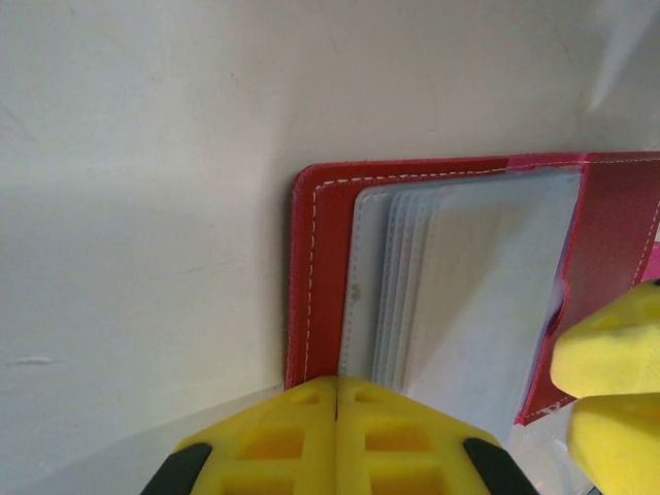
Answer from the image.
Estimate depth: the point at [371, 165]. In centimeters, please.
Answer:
Approximately 7.7 centimeters.
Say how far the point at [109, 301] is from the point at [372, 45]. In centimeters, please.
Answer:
Approximately 6.4 centimeters.
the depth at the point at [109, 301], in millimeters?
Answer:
Approximately 63 millimeters.
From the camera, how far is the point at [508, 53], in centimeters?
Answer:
Approximately 9.6 centimeters.
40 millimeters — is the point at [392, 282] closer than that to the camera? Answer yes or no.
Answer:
No.
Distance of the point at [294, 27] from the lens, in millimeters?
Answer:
Approximately 66 millimeters.
